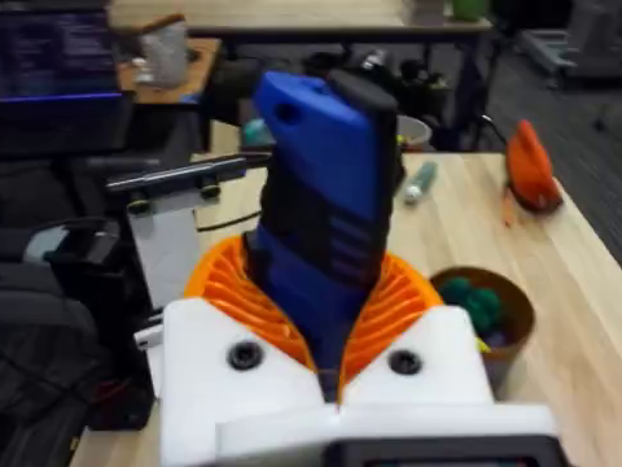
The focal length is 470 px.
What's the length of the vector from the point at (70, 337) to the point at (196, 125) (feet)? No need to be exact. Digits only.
3
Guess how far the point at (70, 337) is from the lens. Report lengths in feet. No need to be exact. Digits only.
6
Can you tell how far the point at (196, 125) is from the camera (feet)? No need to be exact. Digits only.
7
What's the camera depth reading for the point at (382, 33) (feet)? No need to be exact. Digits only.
7
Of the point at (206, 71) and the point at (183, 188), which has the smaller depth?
point at (183, 188)
